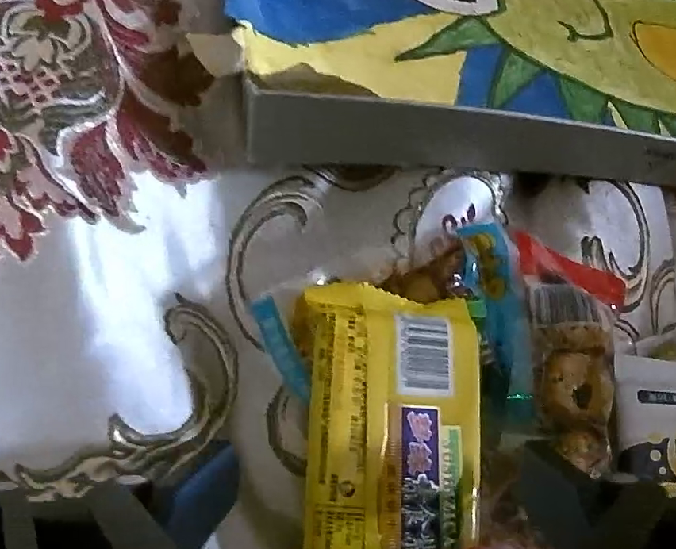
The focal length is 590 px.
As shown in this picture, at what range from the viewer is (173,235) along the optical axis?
20.5 centimetres

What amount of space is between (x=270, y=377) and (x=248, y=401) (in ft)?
0.044

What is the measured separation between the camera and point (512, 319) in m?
0.192

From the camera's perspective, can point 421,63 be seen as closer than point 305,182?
No

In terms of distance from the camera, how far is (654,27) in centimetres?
32.5

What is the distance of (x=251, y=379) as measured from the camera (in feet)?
0.620

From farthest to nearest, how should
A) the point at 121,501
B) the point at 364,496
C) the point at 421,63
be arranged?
the point at 421,63 → the point at 364,496 → the point at 121,501

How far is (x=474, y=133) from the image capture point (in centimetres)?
20.6

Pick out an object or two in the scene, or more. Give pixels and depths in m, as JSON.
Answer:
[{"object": "yellow pack", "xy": [390, 440], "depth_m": 0.159}, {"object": "grey tray", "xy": [533, 139], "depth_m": 0.208}]

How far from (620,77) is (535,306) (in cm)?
17.1

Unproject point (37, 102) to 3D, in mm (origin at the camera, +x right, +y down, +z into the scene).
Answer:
(-104, -60, 179)

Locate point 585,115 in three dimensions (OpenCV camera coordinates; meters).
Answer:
(0.116, -0.077, 0.256)

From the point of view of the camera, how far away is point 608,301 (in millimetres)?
213

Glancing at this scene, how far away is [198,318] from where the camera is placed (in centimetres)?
19.3

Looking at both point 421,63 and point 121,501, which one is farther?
point 421,63

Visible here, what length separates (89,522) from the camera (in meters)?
0.082

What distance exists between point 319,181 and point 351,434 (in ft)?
0.368
